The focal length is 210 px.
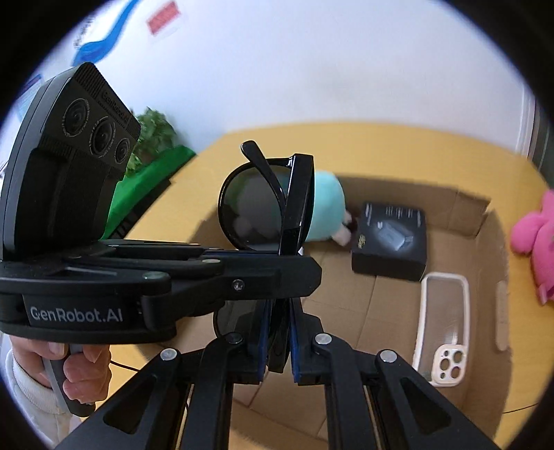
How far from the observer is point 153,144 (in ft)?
3.038

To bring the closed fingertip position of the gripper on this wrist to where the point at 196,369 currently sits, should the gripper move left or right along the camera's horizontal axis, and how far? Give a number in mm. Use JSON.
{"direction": "left", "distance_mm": 30}

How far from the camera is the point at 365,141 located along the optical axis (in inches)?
21.01

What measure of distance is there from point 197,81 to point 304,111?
533mm

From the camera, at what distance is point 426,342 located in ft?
0.590

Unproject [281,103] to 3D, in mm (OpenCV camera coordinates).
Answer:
(23, -533, 715)

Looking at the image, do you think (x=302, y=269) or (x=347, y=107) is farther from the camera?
(x=347, y=107)

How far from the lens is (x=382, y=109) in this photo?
0.569 meters

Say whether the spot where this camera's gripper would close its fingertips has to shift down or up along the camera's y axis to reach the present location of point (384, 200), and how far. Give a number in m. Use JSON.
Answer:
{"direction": "up", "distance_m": 0.098}

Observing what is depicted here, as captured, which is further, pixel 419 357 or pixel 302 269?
pixel 419 357

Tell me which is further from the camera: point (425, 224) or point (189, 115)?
point (189, 115)

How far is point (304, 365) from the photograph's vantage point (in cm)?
6.7

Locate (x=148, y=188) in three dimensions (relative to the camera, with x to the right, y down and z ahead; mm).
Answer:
(-668, -269, 957)

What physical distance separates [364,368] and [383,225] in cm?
23.9

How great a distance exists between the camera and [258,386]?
215 mm

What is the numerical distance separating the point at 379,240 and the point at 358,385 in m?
0.231

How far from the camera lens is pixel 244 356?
0.073 metres

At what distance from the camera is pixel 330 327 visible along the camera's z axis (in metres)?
0.242

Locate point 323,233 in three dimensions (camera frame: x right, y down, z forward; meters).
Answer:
(0.069, -0.009, 0.305)

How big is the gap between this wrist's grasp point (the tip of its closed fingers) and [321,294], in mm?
164

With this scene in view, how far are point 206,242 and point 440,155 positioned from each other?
606mm

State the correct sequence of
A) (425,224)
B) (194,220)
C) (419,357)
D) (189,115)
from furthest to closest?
(189,115) → (194,220) → (425,224) → (419,357)

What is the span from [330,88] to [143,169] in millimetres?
1043

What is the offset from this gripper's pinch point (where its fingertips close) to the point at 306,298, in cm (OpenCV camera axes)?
(4.1, 4.4, 15.0)

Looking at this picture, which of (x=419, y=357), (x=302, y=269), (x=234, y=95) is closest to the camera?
(x=302, y=269)

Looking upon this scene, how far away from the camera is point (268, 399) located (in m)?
0.201

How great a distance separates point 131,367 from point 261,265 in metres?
0.379
